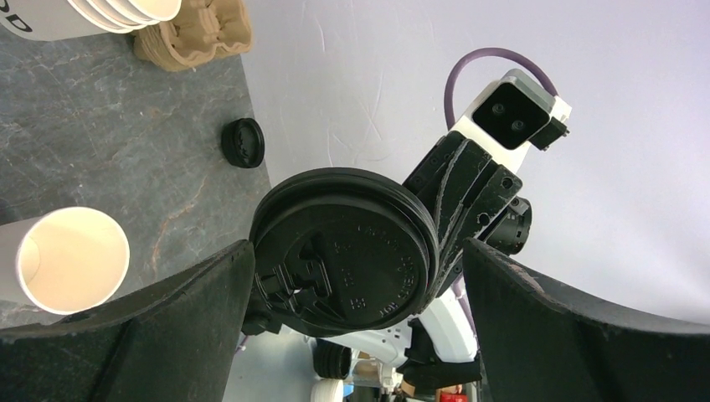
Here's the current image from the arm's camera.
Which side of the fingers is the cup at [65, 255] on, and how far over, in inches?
Left: 11.1in

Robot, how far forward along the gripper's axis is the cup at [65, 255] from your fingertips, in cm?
Around 10.2cm

